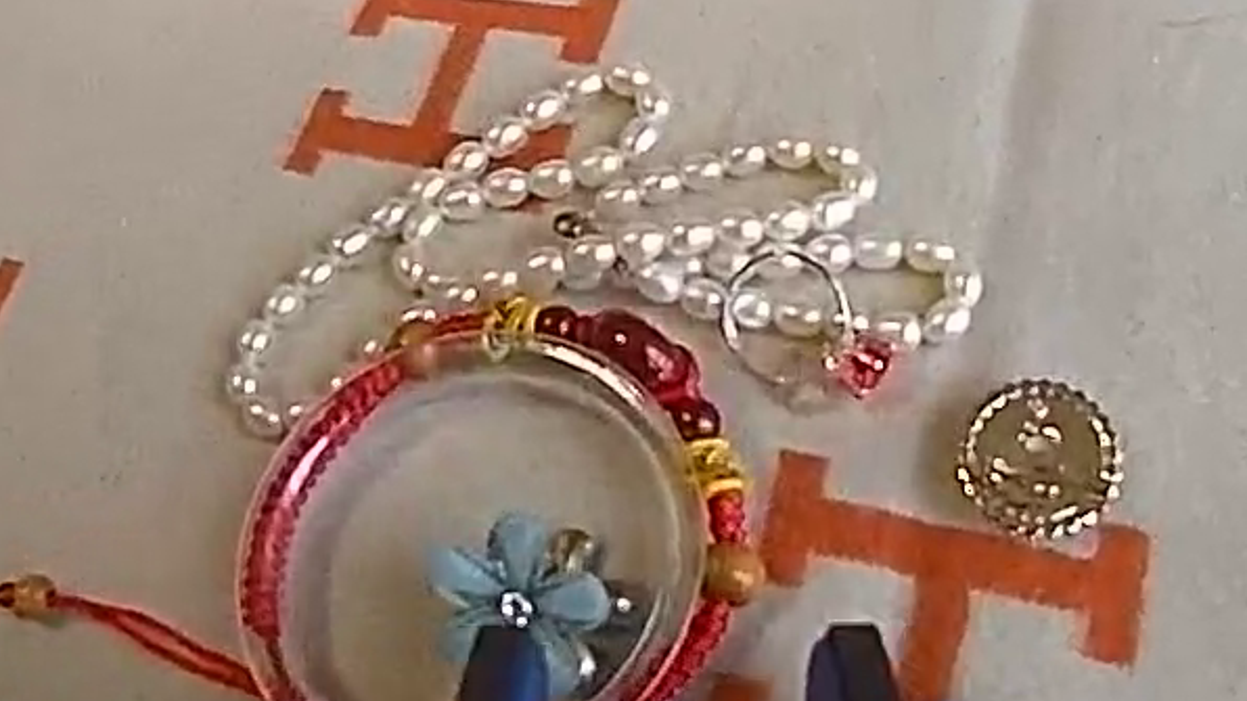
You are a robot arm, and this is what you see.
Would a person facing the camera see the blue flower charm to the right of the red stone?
yes
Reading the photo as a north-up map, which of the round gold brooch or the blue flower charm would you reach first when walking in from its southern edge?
the blue flower charm
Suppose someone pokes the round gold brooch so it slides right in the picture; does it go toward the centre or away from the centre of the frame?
away from the centre
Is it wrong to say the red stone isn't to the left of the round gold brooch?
yes
